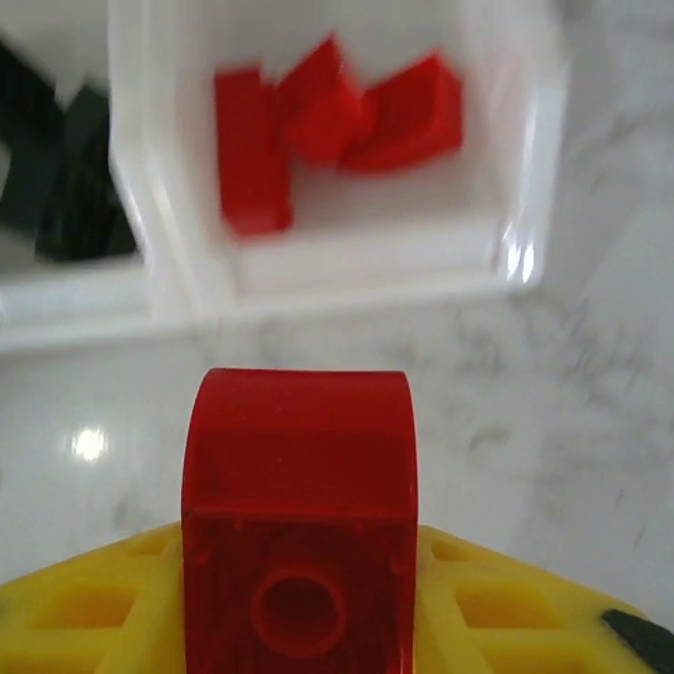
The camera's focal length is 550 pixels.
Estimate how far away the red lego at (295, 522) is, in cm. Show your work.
True span ≈ 3.0 cm
Edge pixels: (183, 522), (416, 522)
Apparent span = 416 - 183 = 233 px
Distance from the camera = focal length · true span / apparent span = 550 · 3.0 / 233 = 7.1 cm
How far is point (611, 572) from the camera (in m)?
0.190
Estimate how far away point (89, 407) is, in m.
0.233
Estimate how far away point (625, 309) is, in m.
0.207
